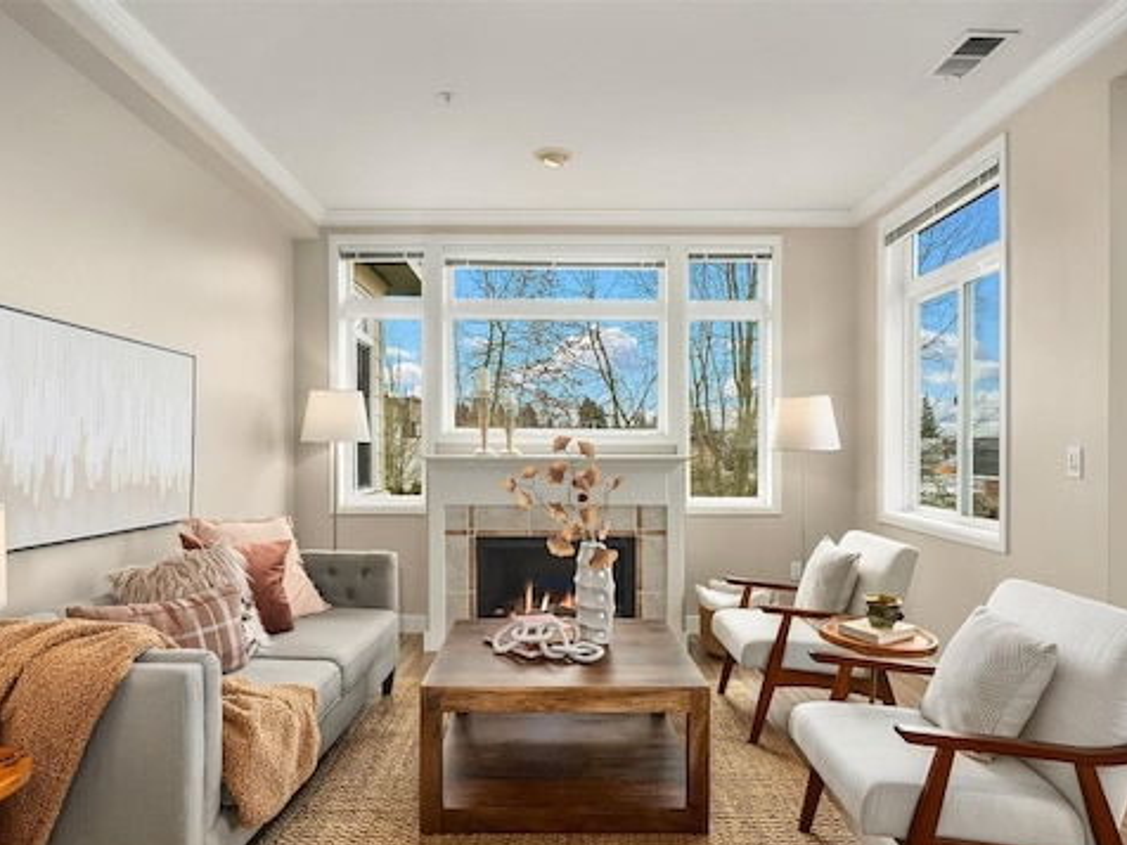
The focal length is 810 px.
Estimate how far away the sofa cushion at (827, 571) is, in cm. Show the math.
Edge pixels: (830, 539), (806, 610)
True size ≈ 34.1 cm
Size in the image = sqrt((830 - 806)^2 + (610 - 539)^2) = 75 px
Depth = focal length * true size / size in the image = 810 * 34.1 / 75 = 368.3 cm
